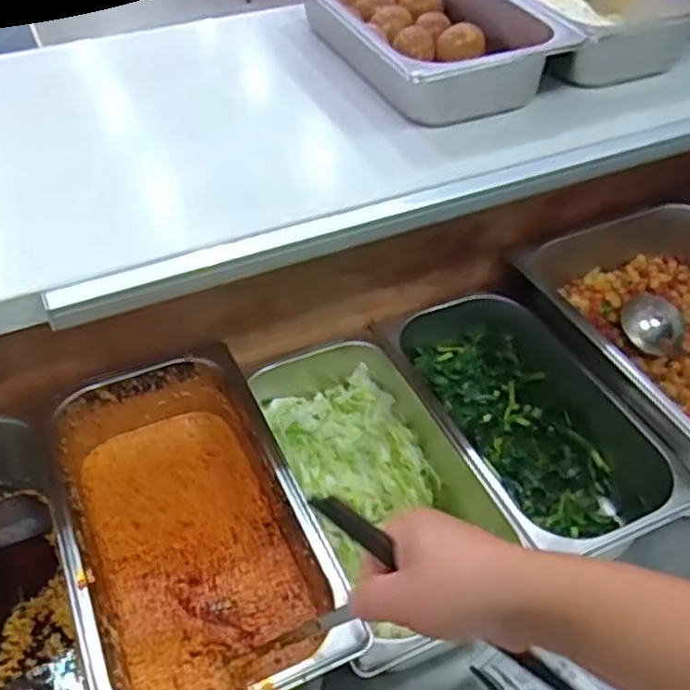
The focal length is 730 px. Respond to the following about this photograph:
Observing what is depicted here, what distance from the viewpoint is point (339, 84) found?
27.57 inches

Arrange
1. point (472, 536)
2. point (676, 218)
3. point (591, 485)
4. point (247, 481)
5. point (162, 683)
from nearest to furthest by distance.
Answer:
point (472, 536) → point (162, 683) → point (247, 481) → point (591, 485) → point (676, 218)

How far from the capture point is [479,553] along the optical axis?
374 mm

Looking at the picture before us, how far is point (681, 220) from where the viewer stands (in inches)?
31.62

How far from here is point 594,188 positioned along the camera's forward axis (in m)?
0.76

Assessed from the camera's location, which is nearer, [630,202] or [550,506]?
[550,506]

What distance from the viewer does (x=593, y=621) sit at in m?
0.33

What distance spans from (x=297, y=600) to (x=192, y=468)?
6.35 inches

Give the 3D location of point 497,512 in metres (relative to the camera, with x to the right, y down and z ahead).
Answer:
(0.128, 0.140, 0.605)

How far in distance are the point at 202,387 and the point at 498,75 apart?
371mm

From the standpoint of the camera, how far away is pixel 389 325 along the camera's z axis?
0.75 meters

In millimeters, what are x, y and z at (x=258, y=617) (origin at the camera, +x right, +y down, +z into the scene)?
(-66, 210, 556)

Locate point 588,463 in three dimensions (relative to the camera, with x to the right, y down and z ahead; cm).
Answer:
(24.1, 11.8, 71.3)

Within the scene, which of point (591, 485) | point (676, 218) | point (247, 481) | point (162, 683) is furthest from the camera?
point (676, 218)

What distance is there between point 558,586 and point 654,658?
5.0 cm

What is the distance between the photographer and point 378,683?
596mm

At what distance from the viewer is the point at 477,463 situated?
0.63 metres

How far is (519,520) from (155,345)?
34.0 centimetres

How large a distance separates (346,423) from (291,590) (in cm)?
21.3

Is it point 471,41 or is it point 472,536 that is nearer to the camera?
point 472,536

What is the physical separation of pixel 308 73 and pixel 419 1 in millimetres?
150

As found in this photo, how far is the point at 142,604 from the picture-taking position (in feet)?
1.85

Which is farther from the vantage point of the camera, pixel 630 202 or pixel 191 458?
pixel 630 202
